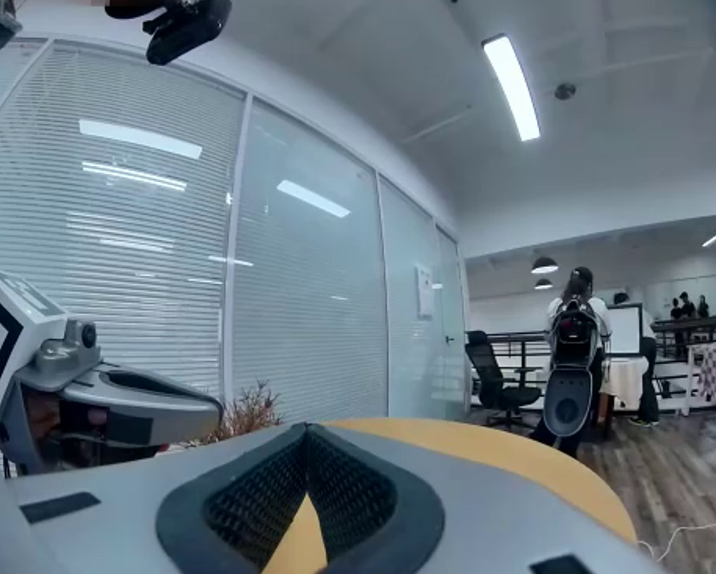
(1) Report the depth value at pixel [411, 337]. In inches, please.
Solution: 72.7 inches.
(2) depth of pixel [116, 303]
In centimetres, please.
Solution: Maybe 51.0 centimetres.
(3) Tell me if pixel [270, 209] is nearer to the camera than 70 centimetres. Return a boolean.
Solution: False
